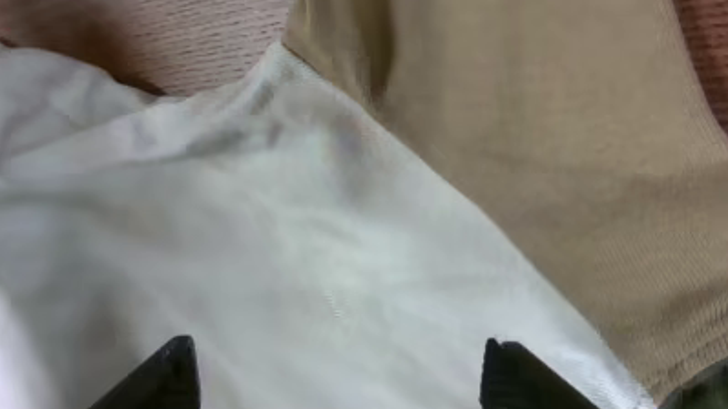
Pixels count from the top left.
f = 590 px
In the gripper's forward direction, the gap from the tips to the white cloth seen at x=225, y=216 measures 8.9cm.
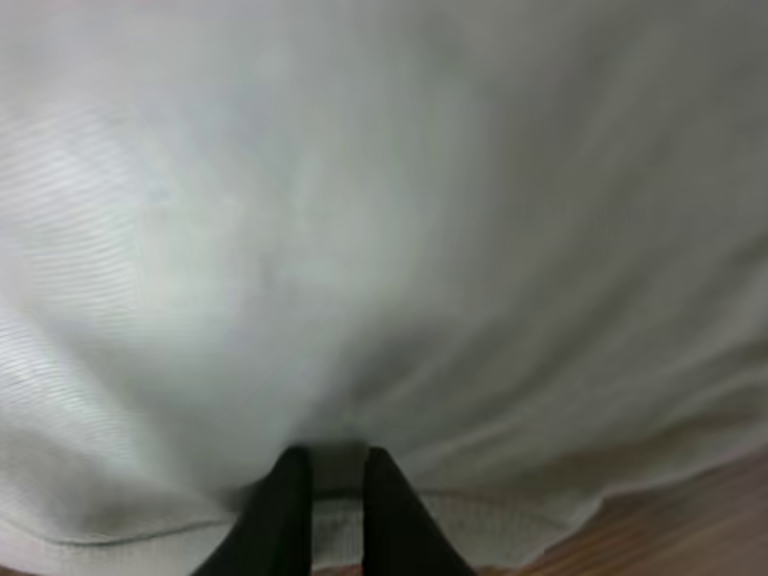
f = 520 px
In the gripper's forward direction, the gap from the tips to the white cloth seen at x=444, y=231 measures 0.9cm.
